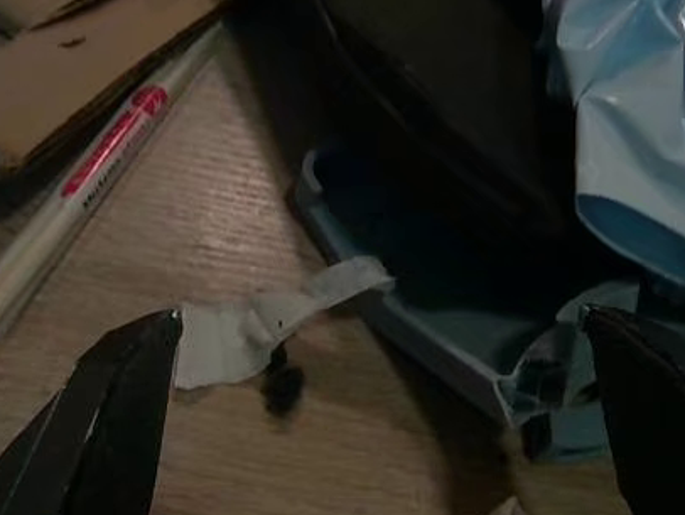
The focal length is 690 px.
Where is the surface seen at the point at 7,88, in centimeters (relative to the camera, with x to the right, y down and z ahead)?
(-8.0, -4.0, 15.9)

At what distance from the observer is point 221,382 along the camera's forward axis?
136 mm

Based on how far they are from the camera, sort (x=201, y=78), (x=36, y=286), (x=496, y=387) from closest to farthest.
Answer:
(x=496, y=387) < (x=36, y=286) < (x=201, y=78)

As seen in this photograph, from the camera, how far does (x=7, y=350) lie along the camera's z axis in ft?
0.440

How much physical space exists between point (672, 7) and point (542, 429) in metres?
0.092

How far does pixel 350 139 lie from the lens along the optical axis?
0.159 m

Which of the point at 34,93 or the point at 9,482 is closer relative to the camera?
the point at 9,482

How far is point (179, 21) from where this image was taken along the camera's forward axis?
0.627 ft

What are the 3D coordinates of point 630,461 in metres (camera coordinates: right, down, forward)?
(0.038, 0.027, 0.091)

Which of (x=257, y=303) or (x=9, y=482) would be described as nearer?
(x=9, y=482)

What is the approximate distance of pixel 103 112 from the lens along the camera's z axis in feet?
0.568

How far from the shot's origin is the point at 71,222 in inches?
6.00

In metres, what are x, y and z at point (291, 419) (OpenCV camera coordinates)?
(-0.010, 0.032, 0.134)

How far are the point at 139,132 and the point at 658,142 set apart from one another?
12.0 cm

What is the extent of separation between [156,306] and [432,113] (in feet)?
0.233

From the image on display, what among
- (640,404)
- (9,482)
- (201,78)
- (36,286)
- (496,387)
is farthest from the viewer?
(201,78)

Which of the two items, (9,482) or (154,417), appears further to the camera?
(154,417)

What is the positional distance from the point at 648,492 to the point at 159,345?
0.222 feet

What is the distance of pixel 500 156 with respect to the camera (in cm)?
13.9

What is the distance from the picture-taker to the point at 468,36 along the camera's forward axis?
17.3 centimetres

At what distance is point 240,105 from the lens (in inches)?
7.43

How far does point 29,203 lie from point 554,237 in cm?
11.7
